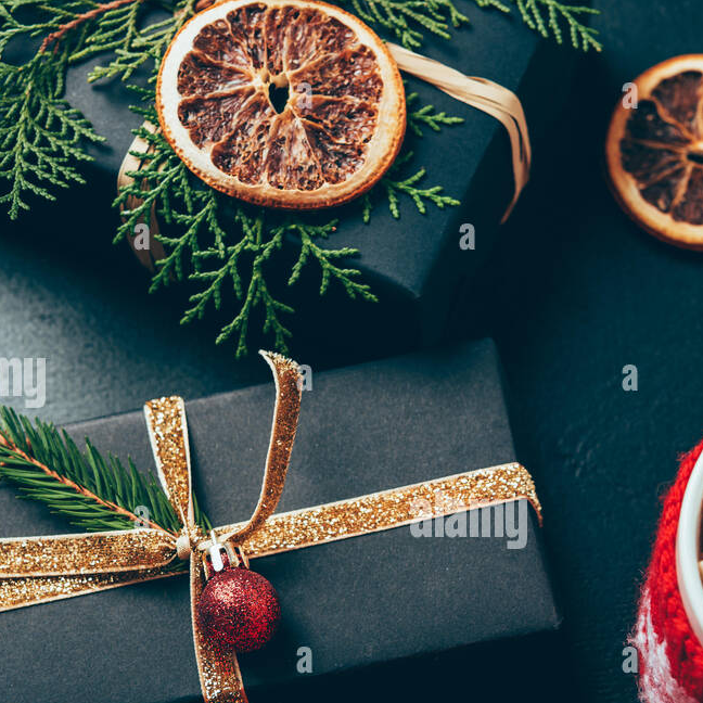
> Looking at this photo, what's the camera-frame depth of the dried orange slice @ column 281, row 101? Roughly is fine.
38 centimetres
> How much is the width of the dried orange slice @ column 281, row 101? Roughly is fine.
6 centimetres
